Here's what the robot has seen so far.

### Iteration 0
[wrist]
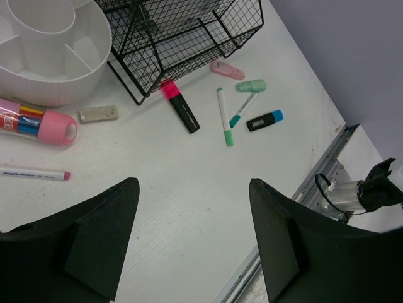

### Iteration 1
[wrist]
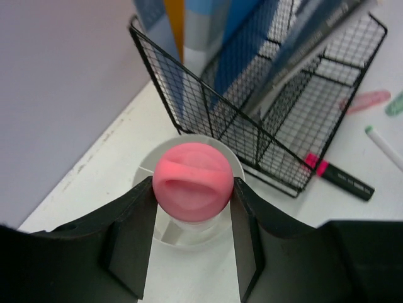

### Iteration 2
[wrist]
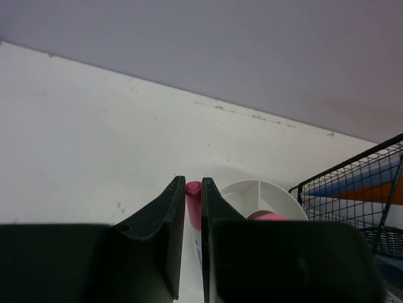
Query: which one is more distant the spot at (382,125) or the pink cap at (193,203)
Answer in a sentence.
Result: My answer is the spot at (382,125).
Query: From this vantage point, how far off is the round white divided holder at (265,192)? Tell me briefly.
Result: 33.2 centimetres, roughly.
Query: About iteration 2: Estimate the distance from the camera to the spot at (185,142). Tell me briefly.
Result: Roughly 43.2 centimetres.
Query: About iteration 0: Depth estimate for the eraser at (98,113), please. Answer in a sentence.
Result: Its depth is about 36.7 centimetres.
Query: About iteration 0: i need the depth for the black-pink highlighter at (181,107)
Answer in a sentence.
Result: It's 43.8 centimetres away.
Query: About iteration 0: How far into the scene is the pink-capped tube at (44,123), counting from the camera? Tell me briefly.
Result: Around 30.2 centimetres.
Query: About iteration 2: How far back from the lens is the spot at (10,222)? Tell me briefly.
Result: Estimated at 34.6 centimetres.
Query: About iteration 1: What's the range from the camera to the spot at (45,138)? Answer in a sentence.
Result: The spot at (45,138) sits about 38.9 centimetres away.
